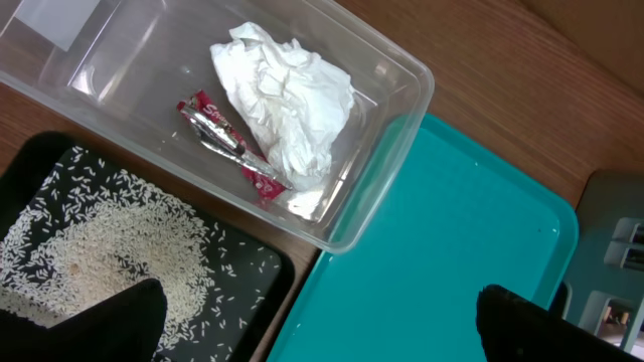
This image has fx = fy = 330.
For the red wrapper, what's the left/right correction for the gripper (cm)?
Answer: left: 5.7
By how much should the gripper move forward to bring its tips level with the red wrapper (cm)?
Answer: 23.3
